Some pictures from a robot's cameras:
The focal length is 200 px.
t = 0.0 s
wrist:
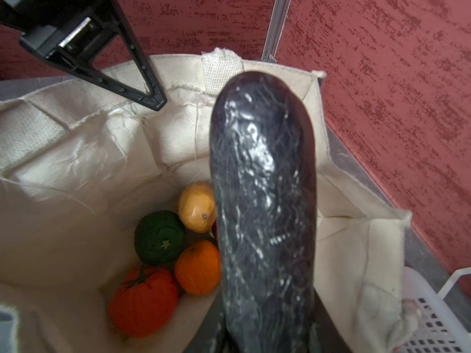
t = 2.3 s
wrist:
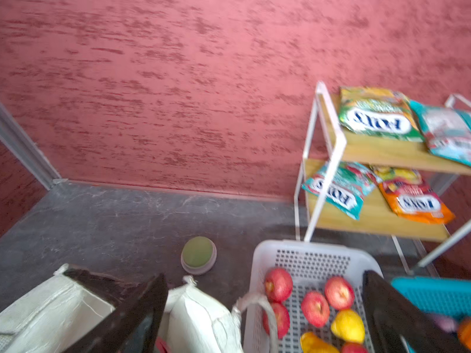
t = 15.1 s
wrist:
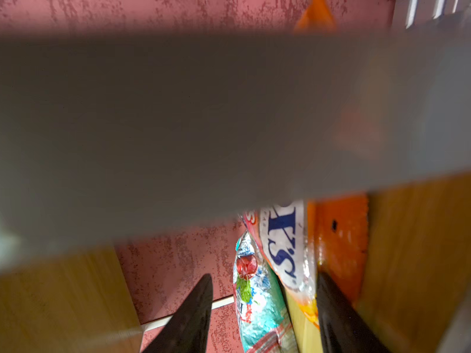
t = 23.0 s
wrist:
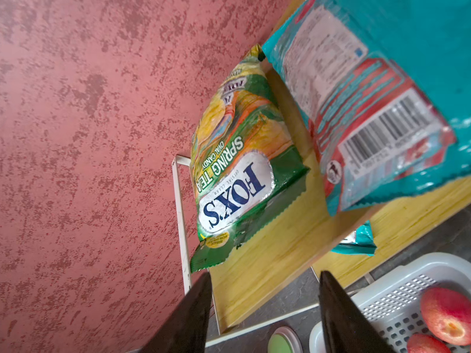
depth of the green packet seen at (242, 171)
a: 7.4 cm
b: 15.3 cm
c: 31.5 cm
b
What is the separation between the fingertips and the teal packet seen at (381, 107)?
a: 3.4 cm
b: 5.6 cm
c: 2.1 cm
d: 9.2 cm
d
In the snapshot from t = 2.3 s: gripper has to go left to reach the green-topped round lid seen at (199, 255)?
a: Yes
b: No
a
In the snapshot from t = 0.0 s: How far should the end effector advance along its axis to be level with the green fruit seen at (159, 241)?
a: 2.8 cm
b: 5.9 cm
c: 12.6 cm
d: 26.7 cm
c
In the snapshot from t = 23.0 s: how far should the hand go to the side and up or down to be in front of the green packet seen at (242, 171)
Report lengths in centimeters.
1.3 cm to the left / 1.8 cm up
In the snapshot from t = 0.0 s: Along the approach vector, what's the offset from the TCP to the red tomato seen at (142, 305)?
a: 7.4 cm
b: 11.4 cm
a
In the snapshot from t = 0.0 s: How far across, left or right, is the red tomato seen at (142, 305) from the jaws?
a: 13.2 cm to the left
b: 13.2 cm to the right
a
